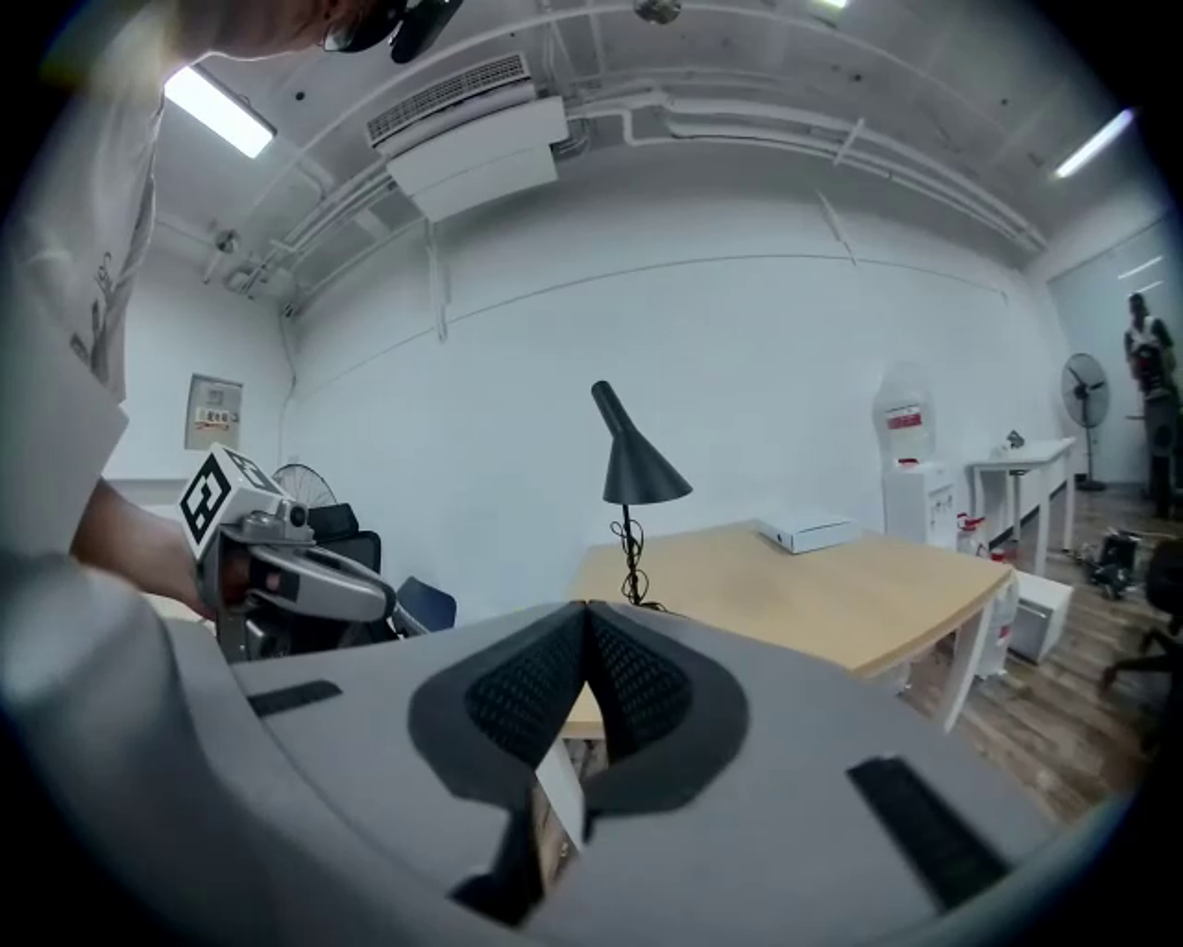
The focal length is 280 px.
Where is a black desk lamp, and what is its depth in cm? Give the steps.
Location: (642, 478)
Edge pixels: (603, 498), (689, 489)
Apparent size = sqrt((689 - 603)^2 + (498 - 489)^2) = 86 px
Physical size ≈ 13.4 cm
Depth = focal length * physical size / apparent size = 280 * 13.4 / 86 = 43.6 cm
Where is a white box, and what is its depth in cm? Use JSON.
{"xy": [795, 531], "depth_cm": 70.7}
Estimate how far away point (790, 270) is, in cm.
119.8
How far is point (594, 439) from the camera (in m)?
1.343
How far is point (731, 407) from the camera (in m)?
1.254
